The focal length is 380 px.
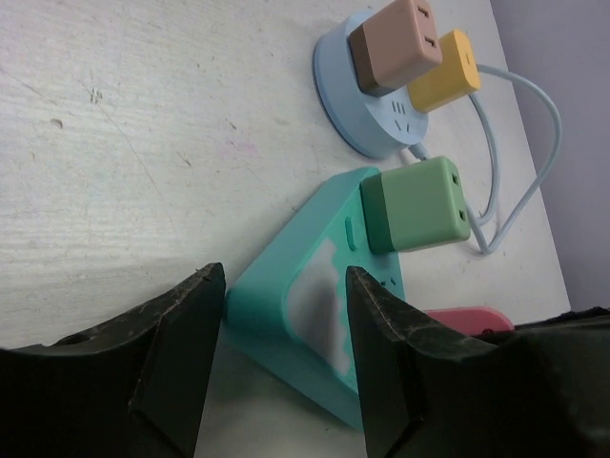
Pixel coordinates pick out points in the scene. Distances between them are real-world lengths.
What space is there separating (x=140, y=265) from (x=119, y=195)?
0.029 m

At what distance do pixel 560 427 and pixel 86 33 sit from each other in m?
0.191

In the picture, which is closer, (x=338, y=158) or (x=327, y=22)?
(x=338, y=158)

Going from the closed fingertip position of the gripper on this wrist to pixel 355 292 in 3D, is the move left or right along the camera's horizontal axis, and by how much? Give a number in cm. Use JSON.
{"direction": "right", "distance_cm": 2.5}

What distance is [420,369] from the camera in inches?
2.30

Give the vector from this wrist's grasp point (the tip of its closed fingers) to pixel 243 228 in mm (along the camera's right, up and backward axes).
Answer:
(-22, 19, -37)

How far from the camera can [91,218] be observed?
0.140 meters

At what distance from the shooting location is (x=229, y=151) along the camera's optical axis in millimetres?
190

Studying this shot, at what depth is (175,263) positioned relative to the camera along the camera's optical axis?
0.159 meters

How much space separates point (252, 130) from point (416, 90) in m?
0.140

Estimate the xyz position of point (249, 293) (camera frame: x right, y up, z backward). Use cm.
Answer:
(-1.7, -2.2, -13.3)

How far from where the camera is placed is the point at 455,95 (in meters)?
0.262

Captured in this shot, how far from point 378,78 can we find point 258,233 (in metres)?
0.118

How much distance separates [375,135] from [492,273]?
23.2cm

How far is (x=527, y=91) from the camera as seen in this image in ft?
2.058

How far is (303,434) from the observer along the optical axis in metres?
0.186

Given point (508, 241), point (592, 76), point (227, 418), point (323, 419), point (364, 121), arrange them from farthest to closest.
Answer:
point (592, 76) > point (508, 241) > point (364, 121) > point (323, 419) > point (227, 418)

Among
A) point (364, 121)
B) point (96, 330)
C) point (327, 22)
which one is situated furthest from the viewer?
point (327, 22)

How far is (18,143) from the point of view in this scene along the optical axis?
0.129 meters

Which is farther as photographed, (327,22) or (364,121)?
(327,22)

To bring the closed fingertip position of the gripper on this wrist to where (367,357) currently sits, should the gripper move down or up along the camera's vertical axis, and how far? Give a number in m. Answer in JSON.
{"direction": "down", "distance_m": 0.019}

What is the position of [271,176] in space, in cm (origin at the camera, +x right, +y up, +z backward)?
(-1.5, 3.0, -20.6)

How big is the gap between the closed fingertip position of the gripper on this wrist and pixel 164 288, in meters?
0.050

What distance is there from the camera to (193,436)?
0.364 ft

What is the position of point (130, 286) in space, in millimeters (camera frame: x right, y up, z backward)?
(-65, -21, -144)

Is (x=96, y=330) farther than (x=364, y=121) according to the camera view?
No

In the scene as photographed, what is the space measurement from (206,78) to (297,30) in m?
0.095
